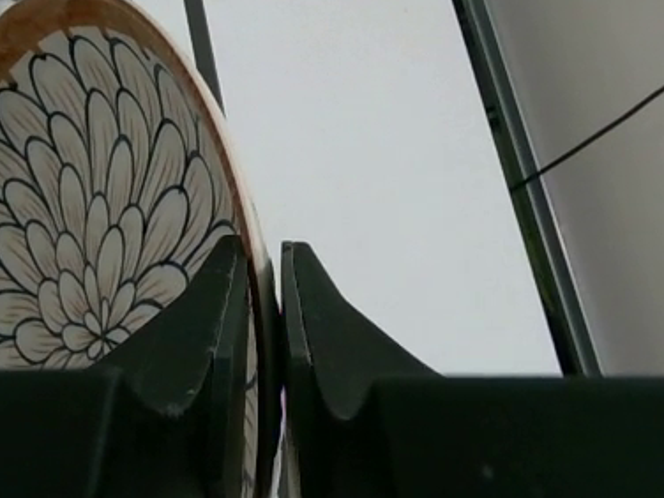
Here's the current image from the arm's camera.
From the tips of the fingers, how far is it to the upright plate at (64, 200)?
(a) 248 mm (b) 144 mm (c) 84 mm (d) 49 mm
(c)
